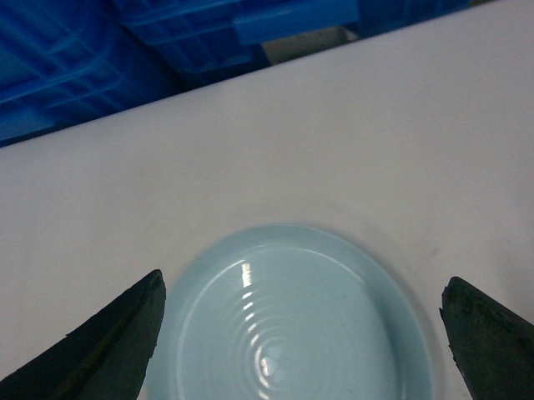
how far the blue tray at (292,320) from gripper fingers 14.3 cm.
